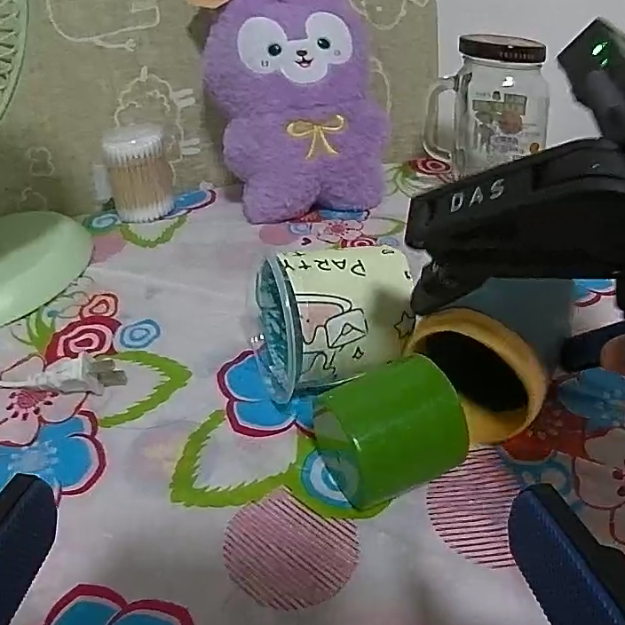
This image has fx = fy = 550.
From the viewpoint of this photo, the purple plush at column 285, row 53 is 0.38 meters away.
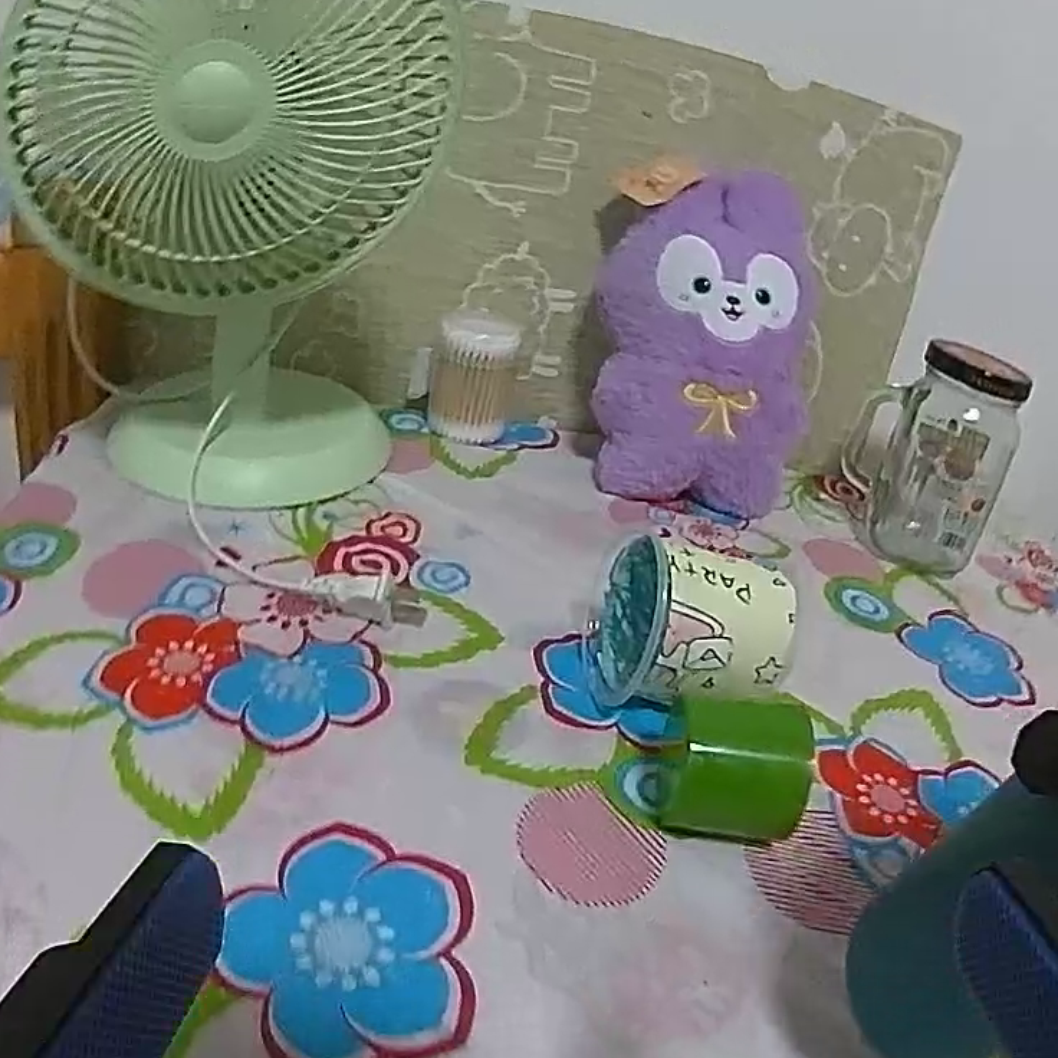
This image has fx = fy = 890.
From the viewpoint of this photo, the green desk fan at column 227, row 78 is 0.29 meters away.
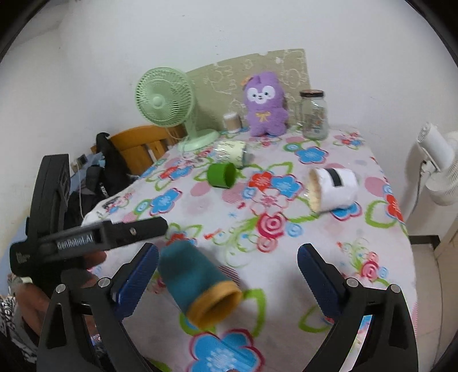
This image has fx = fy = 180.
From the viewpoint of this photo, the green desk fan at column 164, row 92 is 0.45 meters away.
